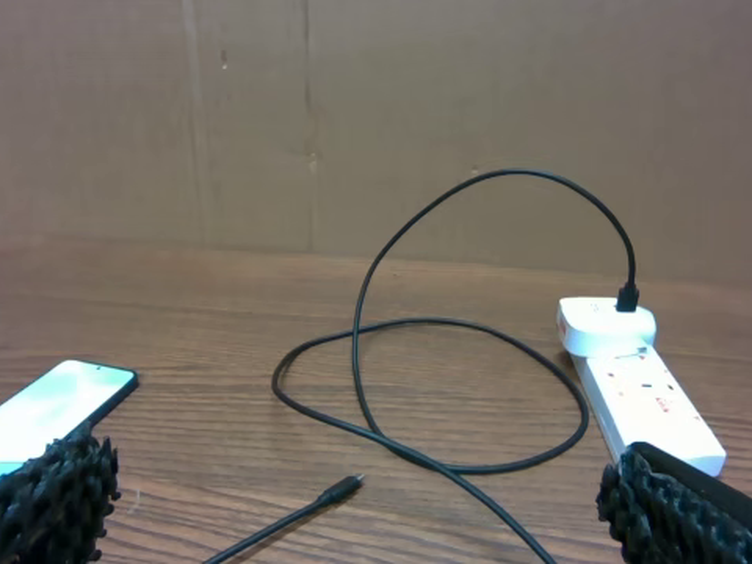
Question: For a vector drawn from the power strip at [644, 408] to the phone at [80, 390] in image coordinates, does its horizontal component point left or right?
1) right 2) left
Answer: 2

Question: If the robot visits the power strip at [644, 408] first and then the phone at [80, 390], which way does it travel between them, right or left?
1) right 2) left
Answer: 2

